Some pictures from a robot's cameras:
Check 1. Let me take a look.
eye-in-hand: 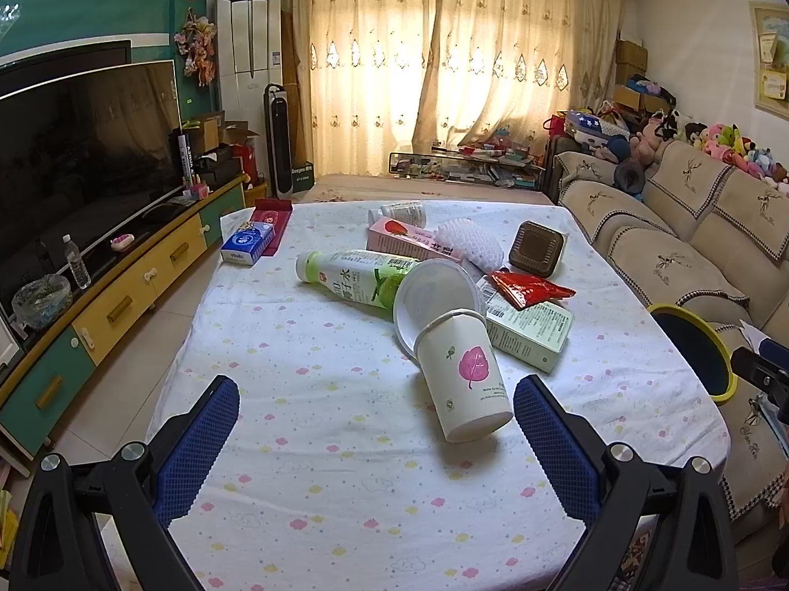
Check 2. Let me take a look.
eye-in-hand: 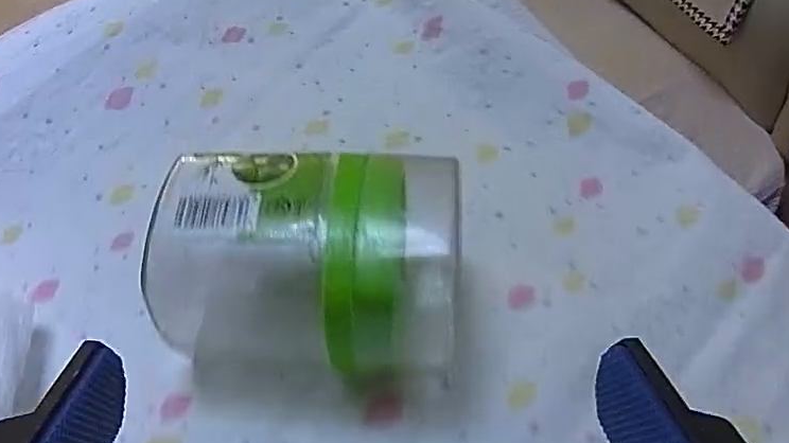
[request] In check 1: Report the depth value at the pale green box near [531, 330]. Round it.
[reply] about 0.30 meters
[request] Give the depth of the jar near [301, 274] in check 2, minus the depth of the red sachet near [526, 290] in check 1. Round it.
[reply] -0.21 meters
